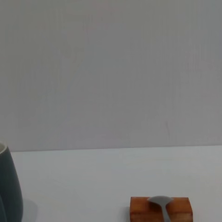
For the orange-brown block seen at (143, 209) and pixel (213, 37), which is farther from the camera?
Pixel (213, 37)

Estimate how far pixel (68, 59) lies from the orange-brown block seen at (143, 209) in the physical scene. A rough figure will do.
29 centimeters

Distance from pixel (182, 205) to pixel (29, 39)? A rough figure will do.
35 centimeters

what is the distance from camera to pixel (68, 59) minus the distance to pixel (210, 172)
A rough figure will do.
8 centimeters

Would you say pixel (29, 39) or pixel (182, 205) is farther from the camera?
Pixel (29, 39)

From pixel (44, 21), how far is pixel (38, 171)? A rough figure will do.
24 centimeters

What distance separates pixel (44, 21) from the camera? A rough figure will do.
46 centimeters

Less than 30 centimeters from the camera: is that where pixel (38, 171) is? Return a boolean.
False

